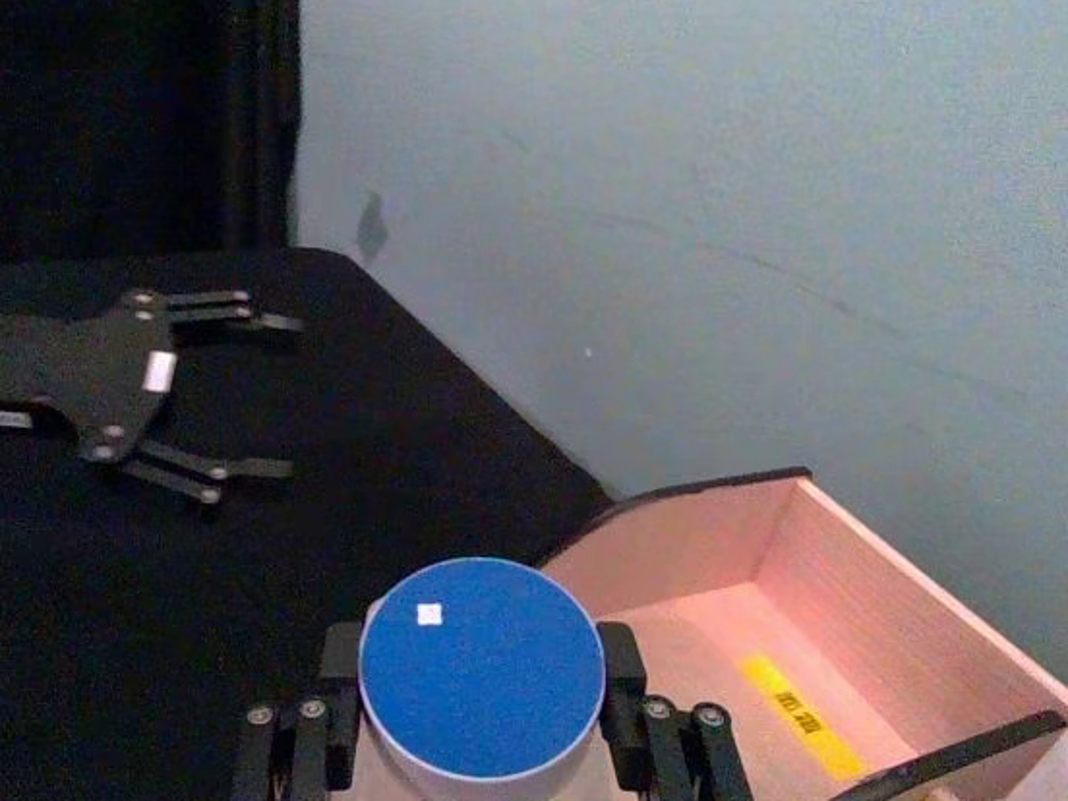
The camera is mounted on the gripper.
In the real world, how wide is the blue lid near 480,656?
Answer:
Probably around 1.8 inches.
